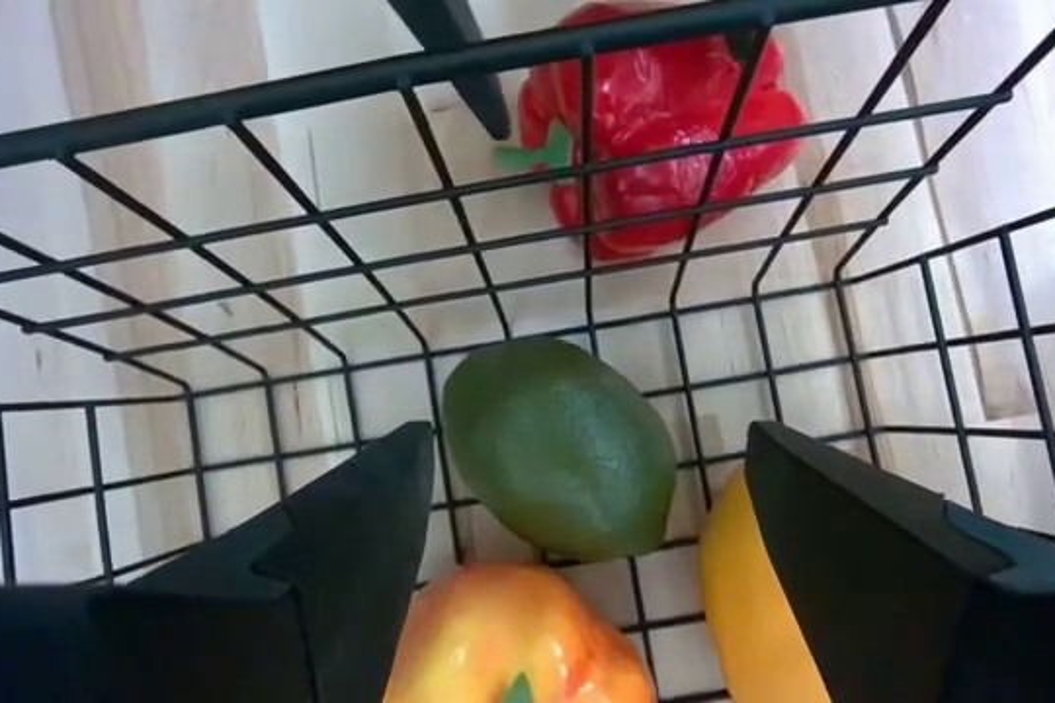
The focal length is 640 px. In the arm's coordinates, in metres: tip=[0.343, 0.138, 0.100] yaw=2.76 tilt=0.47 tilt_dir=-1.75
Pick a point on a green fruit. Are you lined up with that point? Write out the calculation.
Green fruit: pixel (559, 448)
Where the gripper would land: (607, 438)
Gap right in the picture ≈ -0.013 m
Gap up in the picture ≈ -0.003 m
Picture right, in the arm's axes = (cos(yaw), sin(yaw)) = (cos(2.76), sin(2.76)) = (-0.928, 0.372)
Picture up, in the arm's axes = (-sin(yaw), cos(yaw)) = (-0.372, -0.928)
Move = gap right * picture right + gap up * picture up = -0.013 * (-0.928, 0.372) + (-0.003) * (-0.372, -0.928) = (0.013, -0.002) m
Target = tip + move = (0.343, 0.138) + (0.013, -0.002) = (0.356, 0.136) m
Length of the move = sqrt(0.013^2 + (-0.002)^2) = 0.013 m
Lined up (within 0.02 m)? 0.013 < 0.02, so yes
